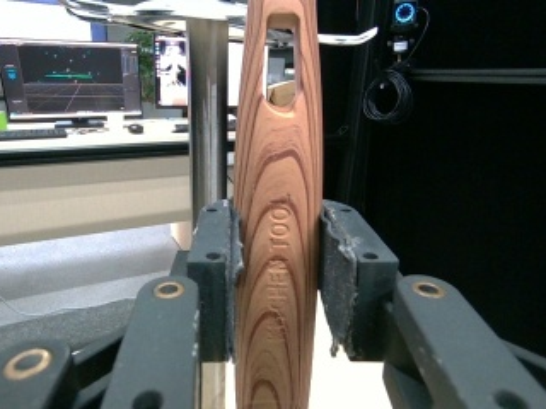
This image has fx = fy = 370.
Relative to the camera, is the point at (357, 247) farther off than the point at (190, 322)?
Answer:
Yep
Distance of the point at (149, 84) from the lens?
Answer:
1.84 m
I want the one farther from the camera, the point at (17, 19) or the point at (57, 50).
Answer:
The point at (17, 19)
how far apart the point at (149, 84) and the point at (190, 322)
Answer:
1.98 m
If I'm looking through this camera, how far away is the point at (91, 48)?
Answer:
1.62 m
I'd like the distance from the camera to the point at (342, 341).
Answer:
0.09 m
